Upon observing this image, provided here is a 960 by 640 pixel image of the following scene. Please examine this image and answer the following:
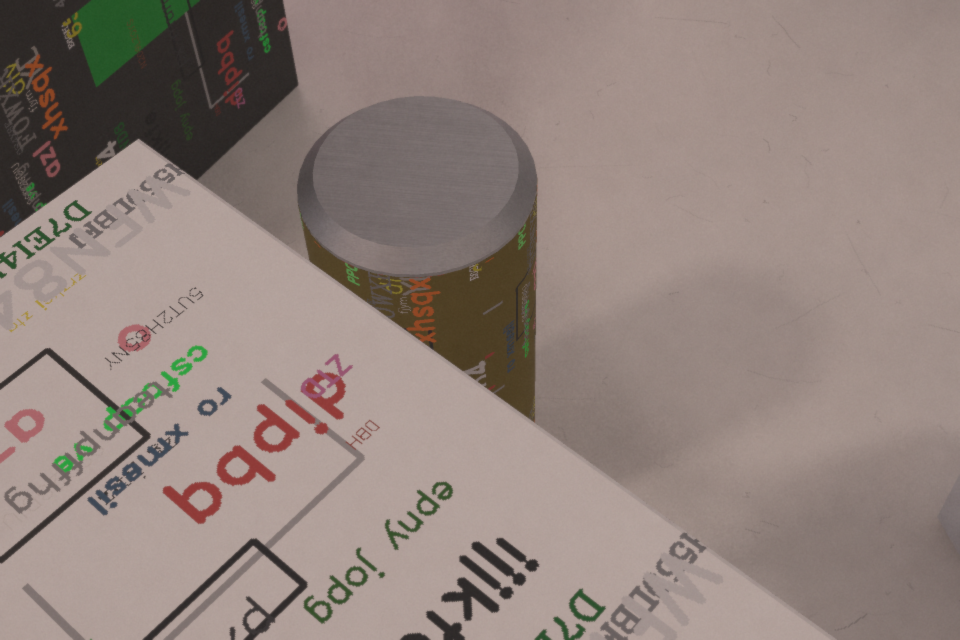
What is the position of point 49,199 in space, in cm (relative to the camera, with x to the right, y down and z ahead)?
(-13.3, -3.7, 40.9)

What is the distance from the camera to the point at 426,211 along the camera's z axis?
281 mm

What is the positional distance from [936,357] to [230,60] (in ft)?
0.83

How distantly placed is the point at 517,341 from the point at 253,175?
0.19 meters

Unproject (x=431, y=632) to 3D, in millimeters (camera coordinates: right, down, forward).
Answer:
(-5, 32, 135)

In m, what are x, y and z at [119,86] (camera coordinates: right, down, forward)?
(-0.113, -0.073, 0.413)

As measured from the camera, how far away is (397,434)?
5.87 inches

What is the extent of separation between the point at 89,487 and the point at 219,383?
19 millimetres

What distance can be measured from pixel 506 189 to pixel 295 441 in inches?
5.65

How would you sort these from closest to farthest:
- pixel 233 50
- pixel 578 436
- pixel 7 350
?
pixel 7 350 < pixel 578 436 < pixel 233 50

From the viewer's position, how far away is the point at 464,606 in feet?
0.45

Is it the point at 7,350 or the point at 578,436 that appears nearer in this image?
the point at 7,350

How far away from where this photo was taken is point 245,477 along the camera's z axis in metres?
0.15

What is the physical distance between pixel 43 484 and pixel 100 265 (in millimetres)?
31

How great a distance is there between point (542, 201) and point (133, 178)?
0.968ft

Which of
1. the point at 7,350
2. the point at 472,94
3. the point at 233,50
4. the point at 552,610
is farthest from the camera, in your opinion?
the point at 472,94

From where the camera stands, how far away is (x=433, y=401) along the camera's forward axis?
15.2cm

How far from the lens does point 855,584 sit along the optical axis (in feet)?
1.22

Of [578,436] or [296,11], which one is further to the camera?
[296,11]

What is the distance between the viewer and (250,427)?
150 millimetres

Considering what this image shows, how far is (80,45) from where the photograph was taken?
0.39m

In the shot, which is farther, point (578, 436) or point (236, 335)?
point (578, 436)

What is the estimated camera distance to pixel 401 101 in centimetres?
30.1
